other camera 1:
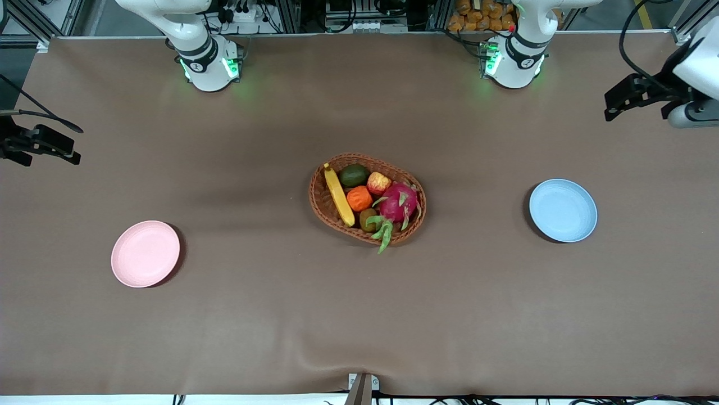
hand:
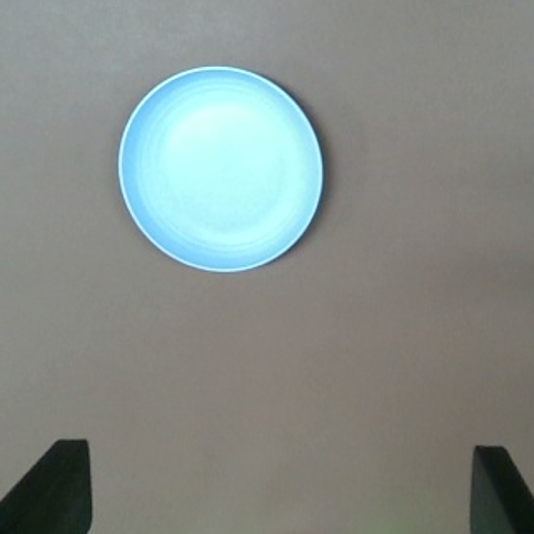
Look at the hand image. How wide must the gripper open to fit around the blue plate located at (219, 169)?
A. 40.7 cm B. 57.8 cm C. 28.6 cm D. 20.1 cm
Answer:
D.
